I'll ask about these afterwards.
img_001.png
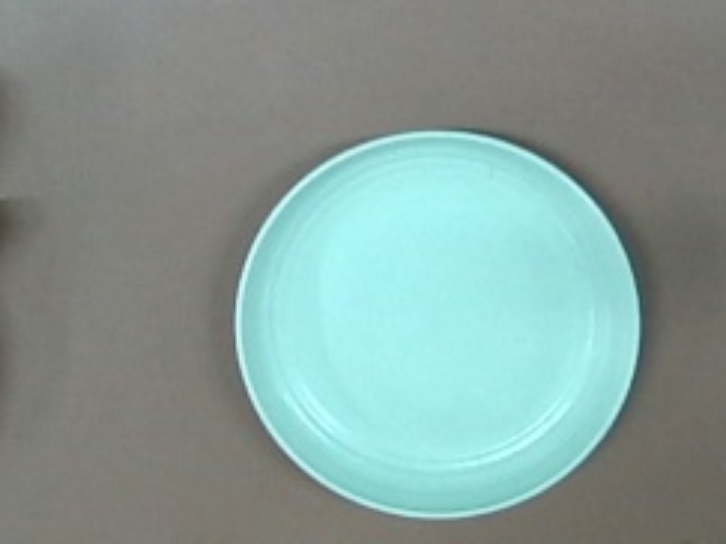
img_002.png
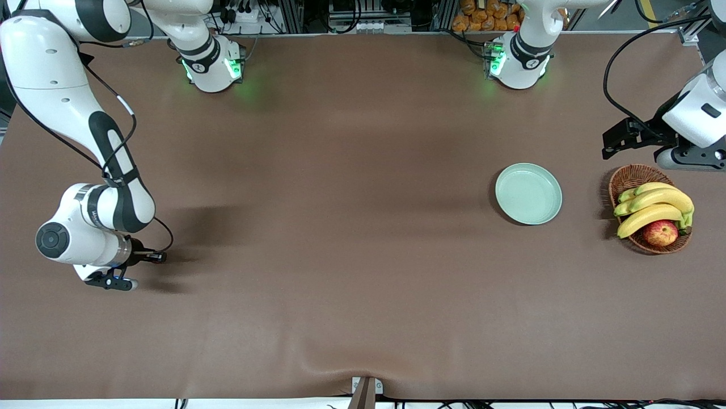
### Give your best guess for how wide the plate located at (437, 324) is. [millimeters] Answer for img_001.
201 millimetres

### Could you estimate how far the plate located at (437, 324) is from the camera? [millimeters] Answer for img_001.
591 millimetres

